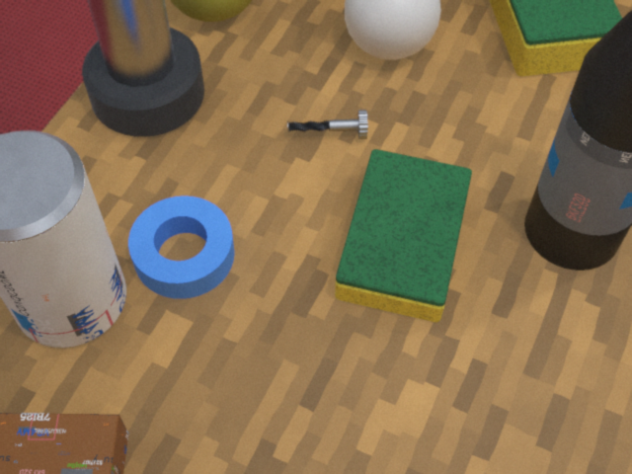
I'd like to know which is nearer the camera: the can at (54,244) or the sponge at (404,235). The can
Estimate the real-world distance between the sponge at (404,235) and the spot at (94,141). About 22.2 cm
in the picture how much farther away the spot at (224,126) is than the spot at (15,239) About 19.0 cm
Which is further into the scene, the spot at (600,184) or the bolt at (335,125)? The bolt at (335,125)
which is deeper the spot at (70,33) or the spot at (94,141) The spot at (70,33)
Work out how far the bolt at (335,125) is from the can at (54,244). About 22.5 cm
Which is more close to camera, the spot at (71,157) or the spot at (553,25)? The spot at (71,157)
